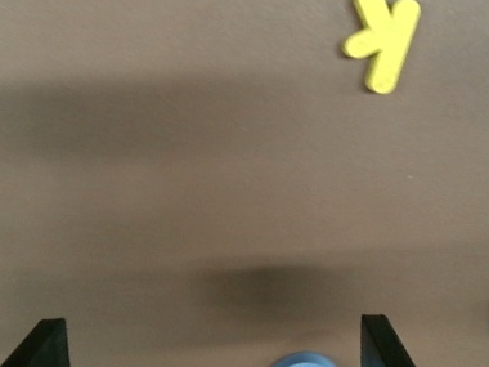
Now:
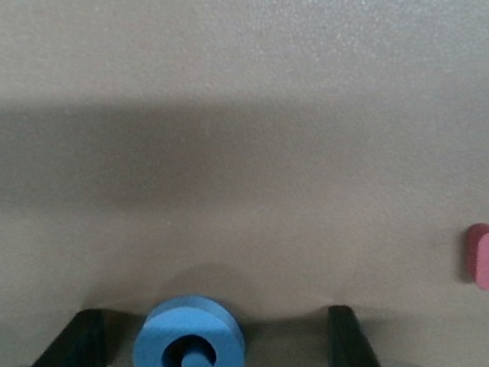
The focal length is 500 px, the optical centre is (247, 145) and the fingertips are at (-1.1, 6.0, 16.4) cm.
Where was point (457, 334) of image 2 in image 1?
out of view
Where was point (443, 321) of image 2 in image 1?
[484, 365]
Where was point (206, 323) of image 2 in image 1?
out of view
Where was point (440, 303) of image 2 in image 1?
[481, 353]
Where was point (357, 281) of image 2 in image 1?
[420, 337]
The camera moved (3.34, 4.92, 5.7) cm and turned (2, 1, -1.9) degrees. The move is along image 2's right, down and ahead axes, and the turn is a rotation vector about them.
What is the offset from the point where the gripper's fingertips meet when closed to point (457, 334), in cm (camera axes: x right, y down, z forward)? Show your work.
Match in image 1: out of view, so can't triangulate
Depth ≈ 14.7 cm
Right of the camera = (x - centre x) · depth / focal length = (457 - 247) · 14.7 / 500 = 6.2 cm
Down from the camera = (y - centre y) · depth / focal length = (334 - 145) · 14.7 / 500 = 5.6 cm
Offset = (right, down, depth) - fingertips = (6.2, 5.6, 14.7) - (-1.1, 6.0, 16.4) = (7.3, -0.4, -1.7) cm
Would the fingertips close on that exact spot? no
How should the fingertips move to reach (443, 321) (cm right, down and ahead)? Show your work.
Match in image 1: (484, 365)
Lens distortion: small
Without the rotation = (484, 365) rotated by (-2, -1, 1.9) degrees = (469, 392)
Disparity in y = 392 - 321 = 71 px
Pixels from centre = 392 - 145 = 247 px
Depth = (focal length · move down - pixels from centre · move ahead) / disparity = (500 · 4.92 - 247 · 5.7) / 71 = (2460 - 1407.9) / 71 = 1052.1 / 71 = 14.8 cm
Right of the camera = (x - centre x) · depth / focal length = (443 - 247) · 14.8 / 500 = 5.8 cm
Down from the camera = (y - centre y) · depth / focal length = (321 - 145) · 14.8 / 500 = 5.2 cm
Offset = (right, down, depth) - fingertips = (5.8, 5.2, 14.8) - (-1.1, 6.0, 16.4) = (6.9, -0.8, -1.6) cm
Would the fingertips close on that exact spot? no
